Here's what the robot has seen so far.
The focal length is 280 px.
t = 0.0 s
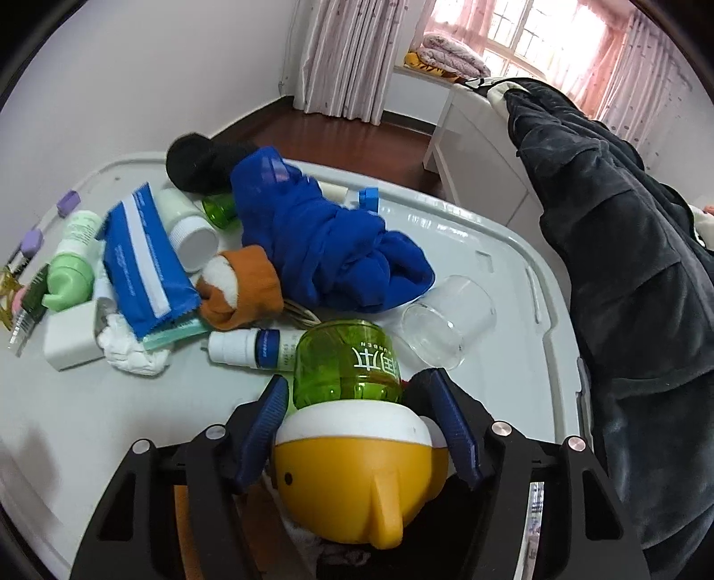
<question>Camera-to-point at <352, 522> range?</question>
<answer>6.3cm.</answer>
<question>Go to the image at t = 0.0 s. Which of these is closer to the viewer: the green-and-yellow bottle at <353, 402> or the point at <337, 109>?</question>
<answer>The green-and-yellow bottle at <353, 402>.</answer>
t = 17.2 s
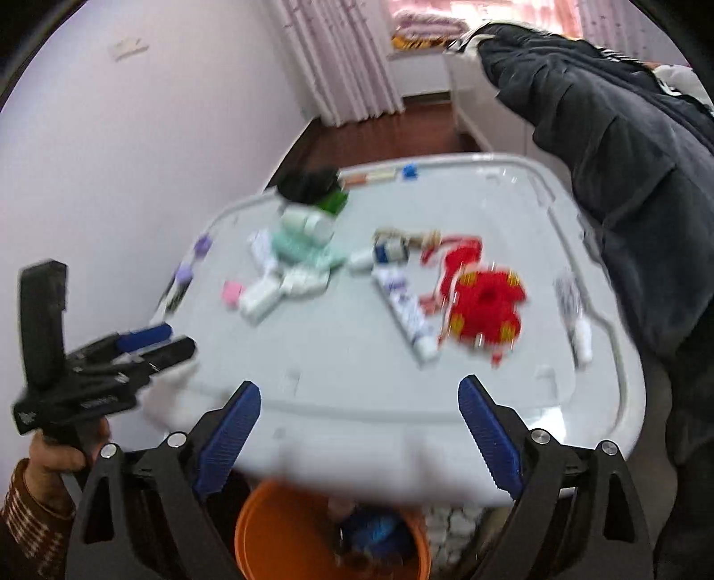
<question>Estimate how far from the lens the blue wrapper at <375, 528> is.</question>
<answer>34.4cm.</answer>
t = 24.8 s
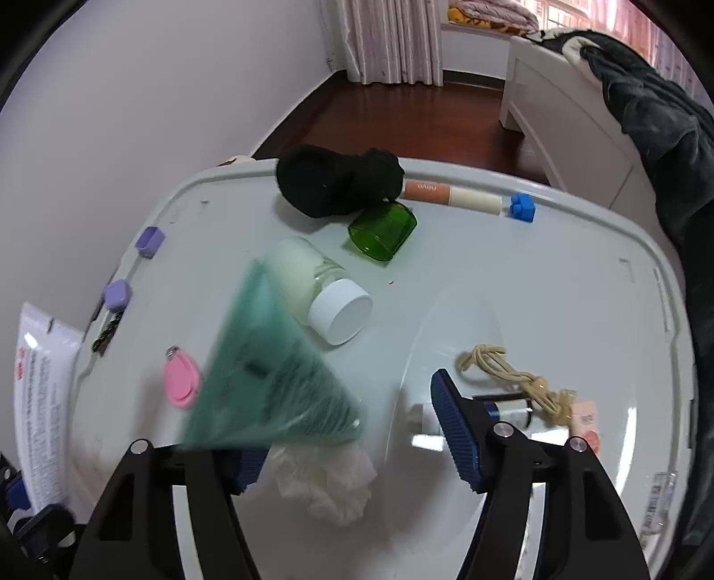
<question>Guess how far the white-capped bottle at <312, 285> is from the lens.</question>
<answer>15.7cm.</answer>
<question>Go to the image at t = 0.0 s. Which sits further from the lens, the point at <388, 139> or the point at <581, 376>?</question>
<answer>The point at <388, 139>.</answer>
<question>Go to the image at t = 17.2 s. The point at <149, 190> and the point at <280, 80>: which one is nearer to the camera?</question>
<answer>The point at <149, 190>.</answer>
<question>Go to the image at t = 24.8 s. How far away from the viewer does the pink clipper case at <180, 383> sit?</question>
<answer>16.5cm.</answer>
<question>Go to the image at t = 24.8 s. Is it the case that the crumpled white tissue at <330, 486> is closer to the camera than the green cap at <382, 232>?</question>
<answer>Yes.</answer>
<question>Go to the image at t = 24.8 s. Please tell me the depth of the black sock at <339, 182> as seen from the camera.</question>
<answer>18.1cm.</answer>
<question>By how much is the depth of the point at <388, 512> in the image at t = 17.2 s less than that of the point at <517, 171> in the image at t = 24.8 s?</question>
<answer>43.6cm.</answer>
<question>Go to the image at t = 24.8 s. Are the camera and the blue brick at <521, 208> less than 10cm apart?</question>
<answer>No.</answer>
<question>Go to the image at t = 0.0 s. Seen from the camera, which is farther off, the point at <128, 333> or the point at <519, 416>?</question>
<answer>The point at <519, 416>.</answer>
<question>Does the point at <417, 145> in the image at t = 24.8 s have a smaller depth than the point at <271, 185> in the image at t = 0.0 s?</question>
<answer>No.</answer>
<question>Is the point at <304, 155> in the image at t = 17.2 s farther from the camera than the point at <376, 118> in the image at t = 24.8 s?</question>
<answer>Yes.</answer>
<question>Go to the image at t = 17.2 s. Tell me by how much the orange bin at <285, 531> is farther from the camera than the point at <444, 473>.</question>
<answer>14.9cm.</answer>
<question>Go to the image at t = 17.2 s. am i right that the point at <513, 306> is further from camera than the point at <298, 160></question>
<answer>No.</answer>
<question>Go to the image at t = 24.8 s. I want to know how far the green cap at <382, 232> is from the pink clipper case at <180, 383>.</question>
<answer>18.3cm.</answer>
